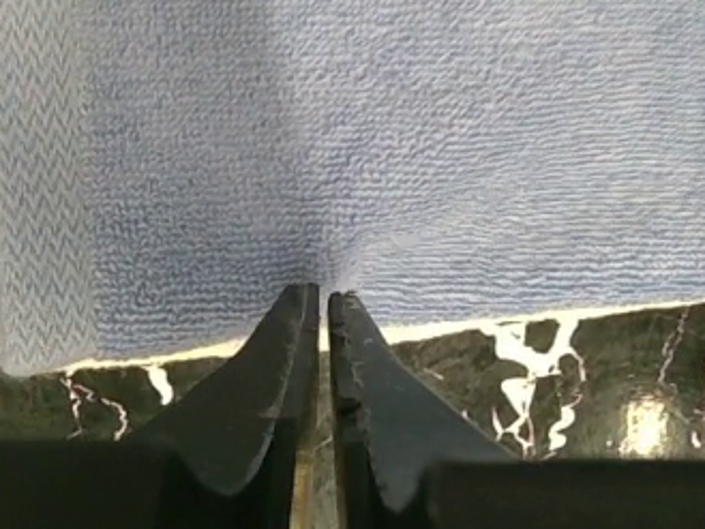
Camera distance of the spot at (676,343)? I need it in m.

~0.222 metres

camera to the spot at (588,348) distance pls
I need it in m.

~0.217 metres

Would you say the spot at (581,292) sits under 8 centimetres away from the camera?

No

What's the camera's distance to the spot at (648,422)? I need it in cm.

~23.2 centimetres

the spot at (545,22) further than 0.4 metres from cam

No

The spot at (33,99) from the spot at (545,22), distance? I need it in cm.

~9.8 centimetres

